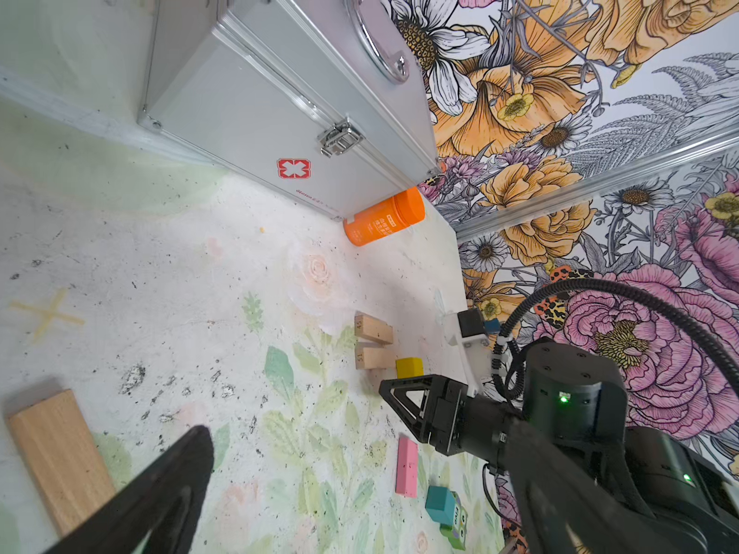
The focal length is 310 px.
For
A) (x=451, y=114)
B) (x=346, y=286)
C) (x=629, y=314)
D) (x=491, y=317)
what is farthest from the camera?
(x=491, y=317)

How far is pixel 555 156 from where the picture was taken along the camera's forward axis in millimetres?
740

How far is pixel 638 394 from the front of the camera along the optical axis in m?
0.671

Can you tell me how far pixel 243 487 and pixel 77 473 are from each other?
11.5 centimetres

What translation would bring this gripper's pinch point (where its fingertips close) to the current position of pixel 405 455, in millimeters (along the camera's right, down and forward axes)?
(50, 175, 330)

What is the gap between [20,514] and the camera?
16.0cm

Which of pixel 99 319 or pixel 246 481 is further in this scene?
pixel 246 481

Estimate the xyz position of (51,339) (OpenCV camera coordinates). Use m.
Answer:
(-0.188, 0.034, 0.180)

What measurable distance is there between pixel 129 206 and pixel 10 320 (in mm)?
96

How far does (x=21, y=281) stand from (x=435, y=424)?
33.6cm

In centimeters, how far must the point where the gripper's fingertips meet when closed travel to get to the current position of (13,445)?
19.9

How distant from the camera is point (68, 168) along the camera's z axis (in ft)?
0.665

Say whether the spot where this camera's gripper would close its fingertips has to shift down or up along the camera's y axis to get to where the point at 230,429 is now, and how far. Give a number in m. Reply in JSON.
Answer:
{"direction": "down", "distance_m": 0.067}

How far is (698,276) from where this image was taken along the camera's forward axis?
66.3 cm

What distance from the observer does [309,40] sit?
0.200m

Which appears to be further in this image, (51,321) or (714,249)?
(714,249)

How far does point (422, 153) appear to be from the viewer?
325 millimetres

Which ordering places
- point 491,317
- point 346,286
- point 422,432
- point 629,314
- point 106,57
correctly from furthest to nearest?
point 491,317 → point 629,314 → point 346,286 → point 422,432 → point 106,57

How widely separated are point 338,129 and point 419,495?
0.460 metres

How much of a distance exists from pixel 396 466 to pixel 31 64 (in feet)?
1.654

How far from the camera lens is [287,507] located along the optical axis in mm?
279

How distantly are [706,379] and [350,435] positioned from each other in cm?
71.5

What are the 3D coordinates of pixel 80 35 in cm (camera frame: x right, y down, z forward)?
(-22.1, -17.2, 22.6)

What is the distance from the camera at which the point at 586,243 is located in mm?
800

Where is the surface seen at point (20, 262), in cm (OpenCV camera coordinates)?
(-20.2, -0.8, 17.5)

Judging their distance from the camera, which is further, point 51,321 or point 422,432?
point 422,432

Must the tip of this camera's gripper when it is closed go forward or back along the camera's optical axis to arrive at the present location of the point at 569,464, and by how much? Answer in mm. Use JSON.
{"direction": "back", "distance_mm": 19}
